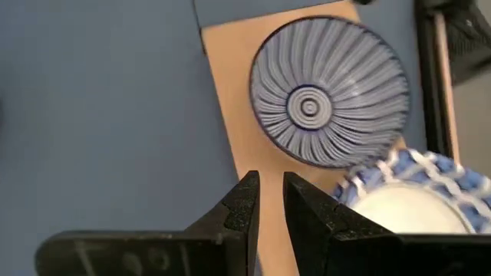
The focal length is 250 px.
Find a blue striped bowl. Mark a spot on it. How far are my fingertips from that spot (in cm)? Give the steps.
Where the fingertips would meet: pixel (273, 181), depth ≈ 10.9 cm
Blue striped bowl: pixel (330, 89), depth ≈ 22.8 cm
Ahead = object depth − fingertip depth = 22.8 − 10.9 = 11.9 cm
Right of the fingertips ≈ 6.4 cm
Down from the fingertips ≈ -6.4 cm
Distance = √(ahead² + right² + down²) = √(11.9² + 6.4² + (-6.4)²) = 15.0 cm
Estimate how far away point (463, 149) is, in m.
0.35
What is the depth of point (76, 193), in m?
0.31
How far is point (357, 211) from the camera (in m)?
0.24
